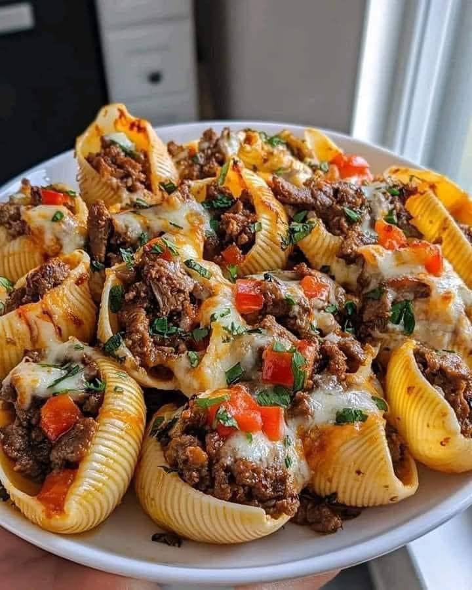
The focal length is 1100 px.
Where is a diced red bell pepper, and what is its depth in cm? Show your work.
Location: (58, 415)
Opposite edges: (47, 436), (69, 397)
Span in pixels = sqrt((69 - 47)^2 + (436 - 397)^2) = 45 px
True span: about 1.7 cm
Depth = focal length * true span / span in pixels = 1100 * 1.7 / 45 = 41.6 cm
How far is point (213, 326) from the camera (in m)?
0.440
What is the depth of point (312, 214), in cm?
50.1
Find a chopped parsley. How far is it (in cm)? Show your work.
Location: (298, 370)
Opposite edges: (297, 350), (298, 391)
Span in pixels = sqrt((298 - 297)^2 + (391 - 350)^2) = 41 px
True span: about 1.6 cm
Depth = focal length * true span / span in pixels = 1100 * 1.6 / 41 = 42.9 cm
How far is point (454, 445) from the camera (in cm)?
42.0
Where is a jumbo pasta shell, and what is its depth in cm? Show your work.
Location: (194, 504)
Opposite edges: (136, 471), (258, 538)
Span in pixels = sqrt((258 - 136)^2 + (538 - 471)^2) = 139 px
True span: about 5.2 cm
Depth = focal length * true span / span in pixels = 1100 * 5.2 / 139 = 41.2 cm
